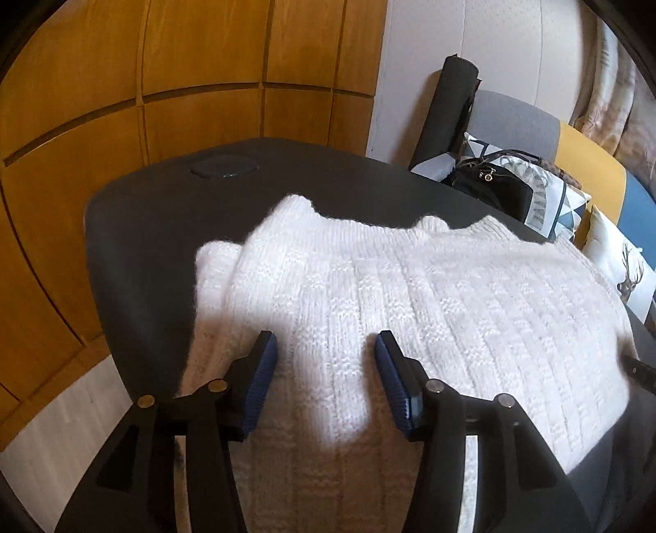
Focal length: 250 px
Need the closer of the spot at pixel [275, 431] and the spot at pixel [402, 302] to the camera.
The spot at pixel [275, 431].

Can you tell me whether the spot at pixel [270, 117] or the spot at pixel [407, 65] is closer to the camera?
The spot at pixel [270, 117].

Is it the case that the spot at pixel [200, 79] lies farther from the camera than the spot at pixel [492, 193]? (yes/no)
No.

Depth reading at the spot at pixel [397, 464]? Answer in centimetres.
7.1cm.

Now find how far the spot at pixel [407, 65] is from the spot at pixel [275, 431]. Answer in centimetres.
144.2cm.

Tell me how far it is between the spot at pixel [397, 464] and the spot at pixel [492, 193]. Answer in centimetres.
77.3cm.

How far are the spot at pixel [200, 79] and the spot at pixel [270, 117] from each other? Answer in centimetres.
28.4cm.

